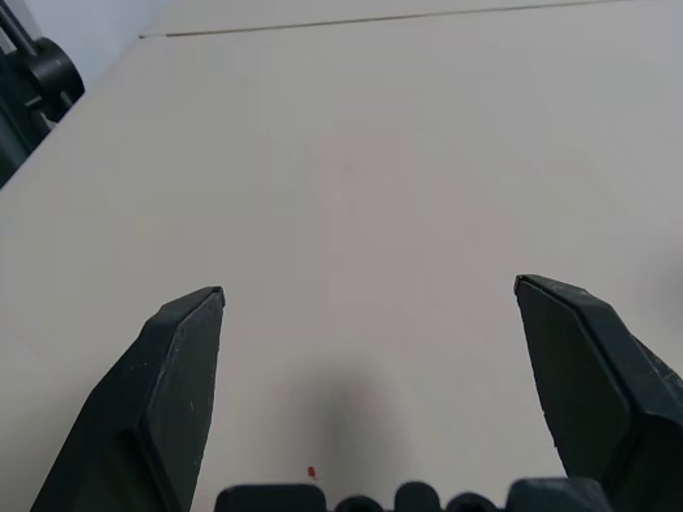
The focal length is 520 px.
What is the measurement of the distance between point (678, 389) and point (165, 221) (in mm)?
235

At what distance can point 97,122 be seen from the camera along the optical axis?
34.7 cm

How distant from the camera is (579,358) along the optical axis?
0.093 metres

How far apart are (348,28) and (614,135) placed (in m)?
0.233

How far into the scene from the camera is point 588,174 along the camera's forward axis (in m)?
0.263

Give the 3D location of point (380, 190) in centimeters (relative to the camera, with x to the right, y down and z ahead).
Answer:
(2.0, -3.4, 26.7)

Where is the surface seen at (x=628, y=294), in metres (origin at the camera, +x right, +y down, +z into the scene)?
(0.115, 0.016, 0.206)

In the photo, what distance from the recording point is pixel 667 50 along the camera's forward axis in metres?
0.353

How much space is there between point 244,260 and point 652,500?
18.7 centimetres

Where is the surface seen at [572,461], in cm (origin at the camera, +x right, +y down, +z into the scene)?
(4.2, 3.8, 9.3)

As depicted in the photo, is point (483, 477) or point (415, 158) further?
point (415, 158)

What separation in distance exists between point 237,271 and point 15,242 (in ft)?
0.410

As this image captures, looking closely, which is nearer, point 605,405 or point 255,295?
point 605,405

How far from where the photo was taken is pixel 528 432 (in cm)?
16.7

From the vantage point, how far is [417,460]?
16.3 cm

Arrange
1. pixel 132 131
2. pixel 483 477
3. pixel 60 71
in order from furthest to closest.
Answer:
pixel 60 71
pixel 132 131
pixel 483 477

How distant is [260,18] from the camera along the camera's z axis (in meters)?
0.459

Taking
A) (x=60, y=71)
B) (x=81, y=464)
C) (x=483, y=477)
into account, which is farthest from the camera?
(x=60, y=71)

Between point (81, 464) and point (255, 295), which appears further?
point (255, 295)

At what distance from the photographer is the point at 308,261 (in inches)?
9.15

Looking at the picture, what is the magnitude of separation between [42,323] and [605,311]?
0.710 feet

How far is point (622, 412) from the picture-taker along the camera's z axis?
79 mm

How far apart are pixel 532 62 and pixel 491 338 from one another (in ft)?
0.793
